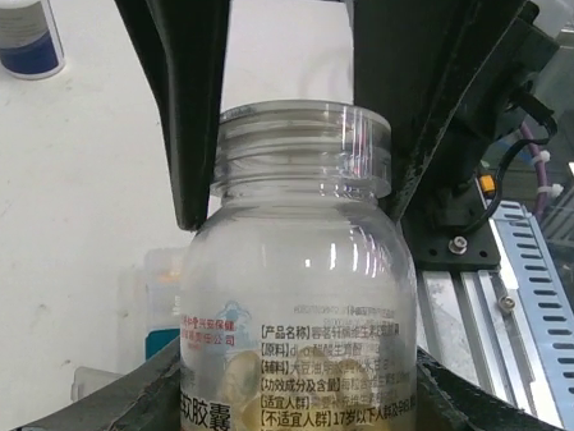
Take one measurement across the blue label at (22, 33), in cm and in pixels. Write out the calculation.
Physical span ≈ 5.3 cm
Edge pixels: (15, 7), (34, 75)
Apparent span = √((34 − 15)² + (75 − 7)²) = 71 px
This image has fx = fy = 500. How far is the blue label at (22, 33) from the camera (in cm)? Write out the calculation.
Distance = focal length × physical span / apparent span = 500 × 5.3 / 71 = 37.3 cm
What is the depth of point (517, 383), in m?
0.32
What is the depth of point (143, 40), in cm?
10.6
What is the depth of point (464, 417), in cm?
7.8
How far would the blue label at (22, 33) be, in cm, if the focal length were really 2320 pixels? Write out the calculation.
Distance = focal length × physical span / apparent span = 2320 × 5.3 / 71 = 173.2 cm
